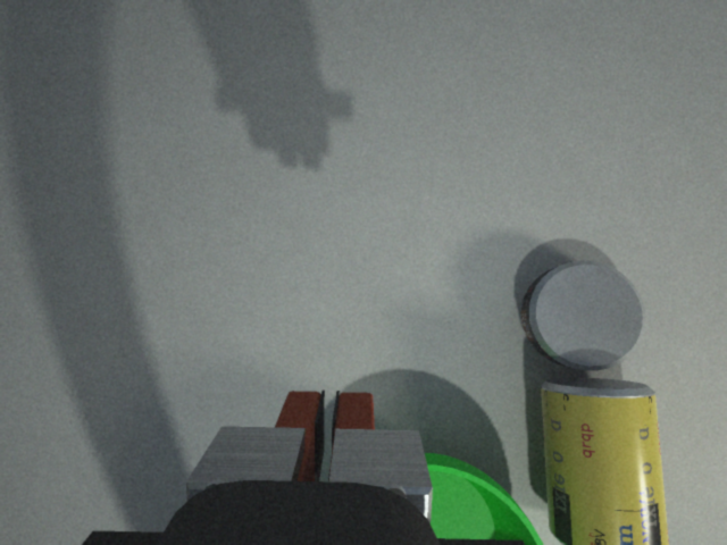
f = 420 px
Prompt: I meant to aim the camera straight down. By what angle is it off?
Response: 10 degrees

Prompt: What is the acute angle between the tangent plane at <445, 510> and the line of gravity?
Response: 90 degrees

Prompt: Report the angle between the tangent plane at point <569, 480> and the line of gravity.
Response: 38 degrees

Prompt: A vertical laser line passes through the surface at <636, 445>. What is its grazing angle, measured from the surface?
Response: 75 degrees

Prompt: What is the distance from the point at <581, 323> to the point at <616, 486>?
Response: 11.1cm

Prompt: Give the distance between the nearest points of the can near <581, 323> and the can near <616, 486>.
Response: 0.8cm

